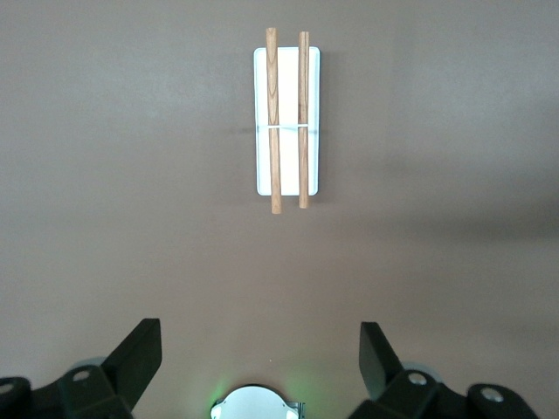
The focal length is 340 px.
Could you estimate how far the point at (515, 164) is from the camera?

57.6 centimetres

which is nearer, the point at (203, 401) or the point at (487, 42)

The point at (487, 42)

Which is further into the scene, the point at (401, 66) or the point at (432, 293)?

The point at (432, 293)

